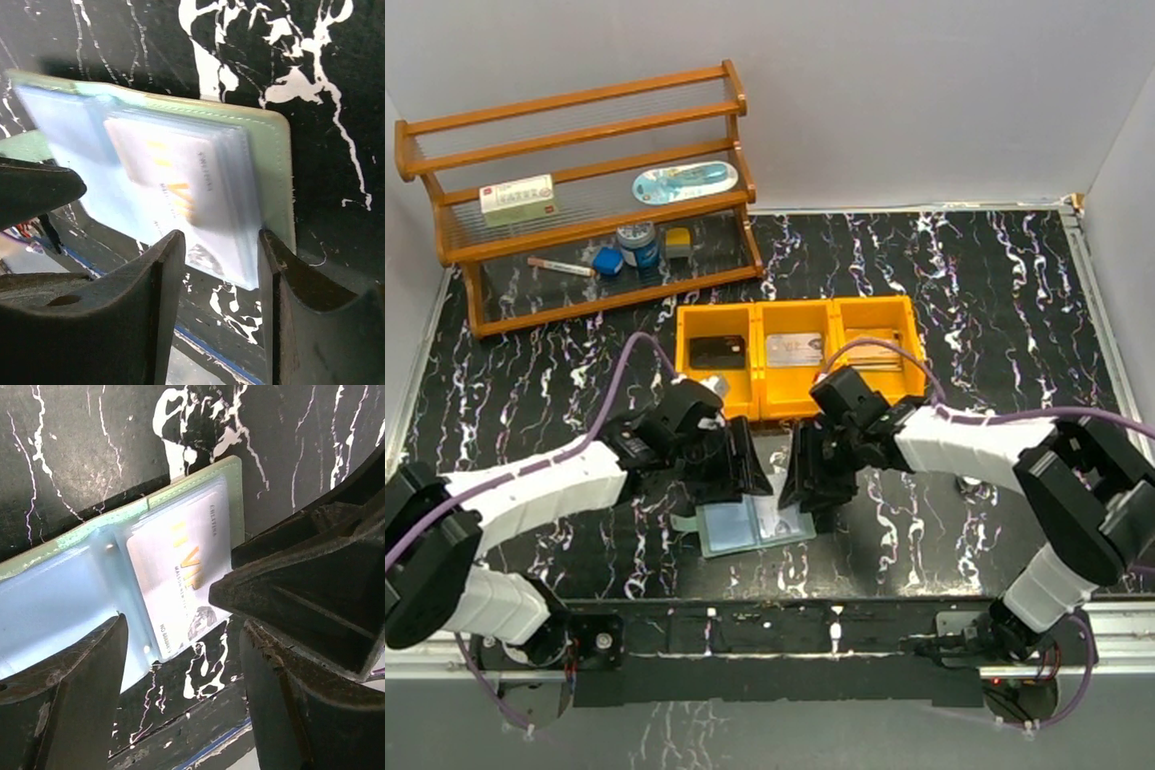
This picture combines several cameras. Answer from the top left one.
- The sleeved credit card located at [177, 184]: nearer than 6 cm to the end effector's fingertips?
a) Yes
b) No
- a) Yes
